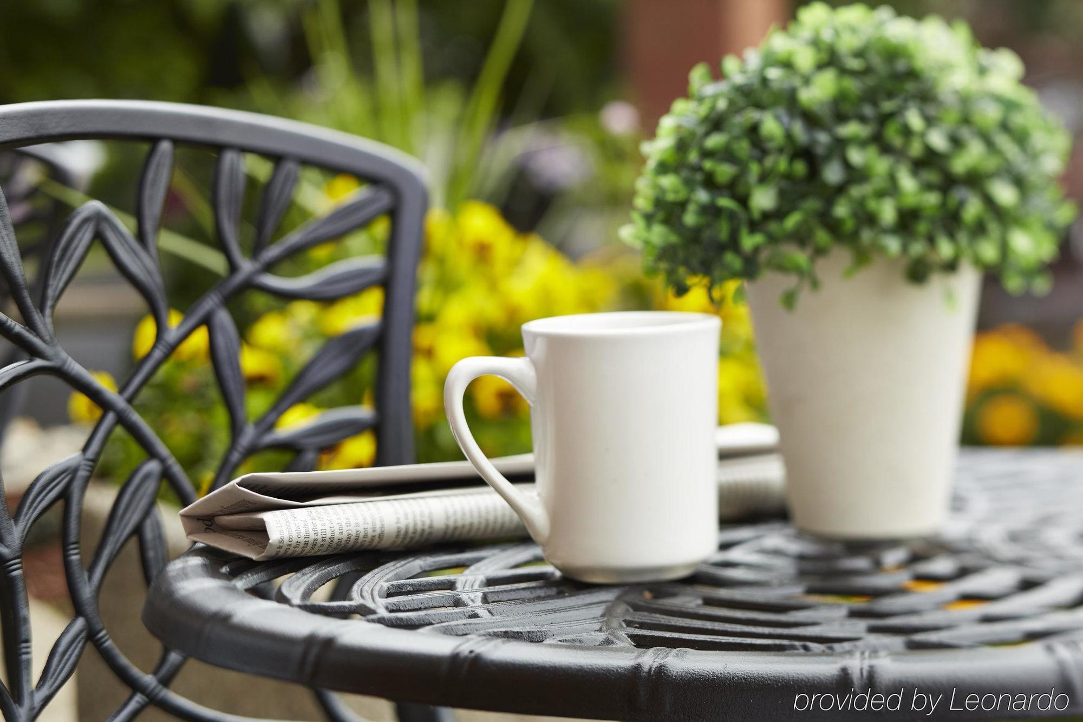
the folded newspaper distance from lens (cm) = 65
max dimension of the mug rim (cm) = 8
the white ceramic mug real width (cm) = 10
the white plant pot measured width (cm) = 13
true length of the folded newspaper (cm) = 24
the white ceramic mug distance to camera (cm) = 62
breadth of the mug handle (cm) = 3
the mug handle length (cm) = 8
